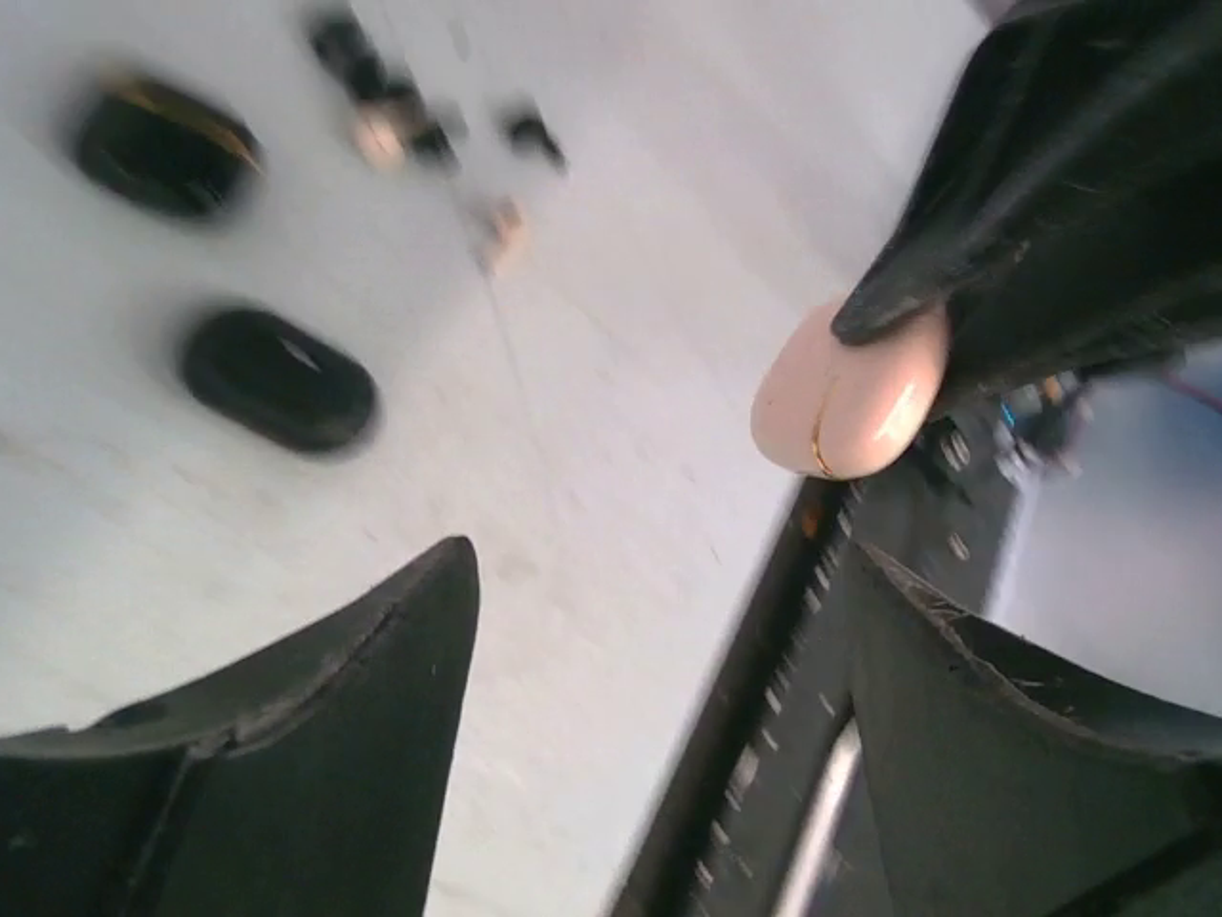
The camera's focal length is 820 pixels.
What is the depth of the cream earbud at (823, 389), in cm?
20.3
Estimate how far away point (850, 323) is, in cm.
19.8
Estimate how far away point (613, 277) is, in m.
0.383
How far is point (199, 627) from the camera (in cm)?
26.5
